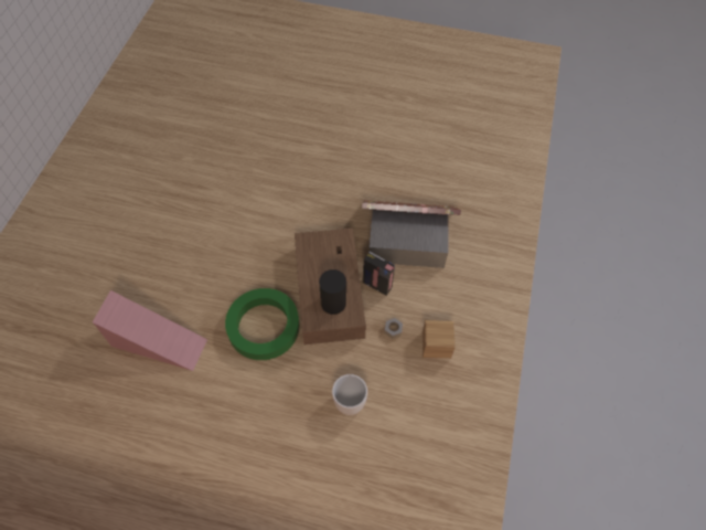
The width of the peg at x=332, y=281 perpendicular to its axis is 4 cm.
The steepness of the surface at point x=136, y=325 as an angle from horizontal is 32°.
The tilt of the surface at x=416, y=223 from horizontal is 0°.
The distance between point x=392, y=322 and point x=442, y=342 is 9 cm.
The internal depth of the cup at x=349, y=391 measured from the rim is 4 cm.
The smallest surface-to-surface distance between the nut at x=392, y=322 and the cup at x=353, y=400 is 10 cm.
